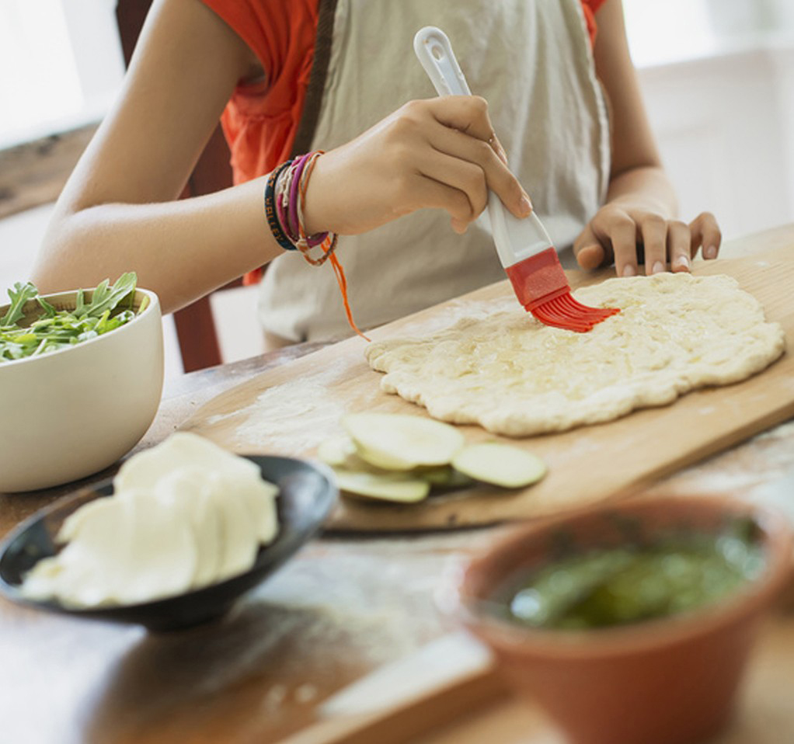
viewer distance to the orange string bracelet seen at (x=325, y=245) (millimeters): 1038
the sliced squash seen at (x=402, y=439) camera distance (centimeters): 79.8
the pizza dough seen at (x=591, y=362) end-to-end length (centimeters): 23.3
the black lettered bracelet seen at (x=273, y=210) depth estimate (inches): 39.7
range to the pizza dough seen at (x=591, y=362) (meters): 0.893
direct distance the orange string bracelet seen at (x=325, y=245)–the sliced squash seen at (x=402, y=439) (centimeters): 27.2
